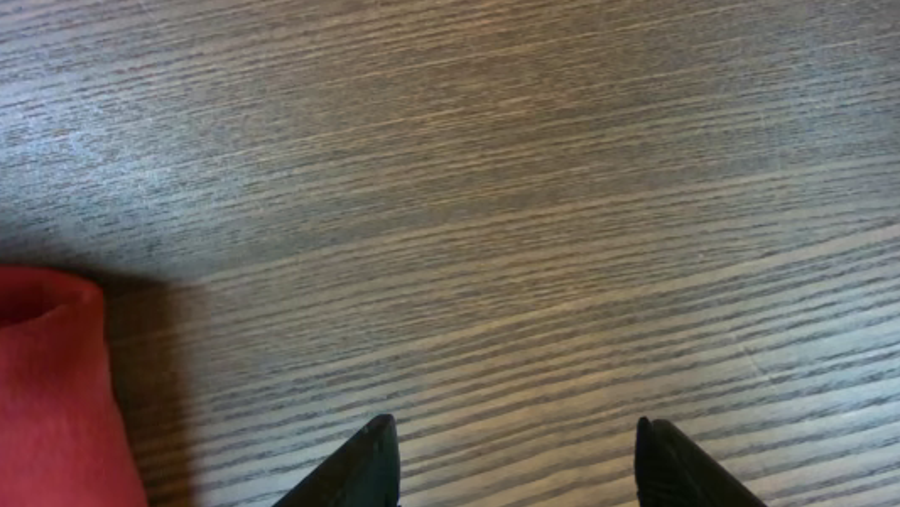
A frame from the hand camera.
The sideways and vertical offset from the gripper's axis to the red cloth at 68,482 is 118 mm left and 42 mm down.
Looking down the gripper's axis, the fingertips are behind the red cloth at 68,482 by 28 mm.
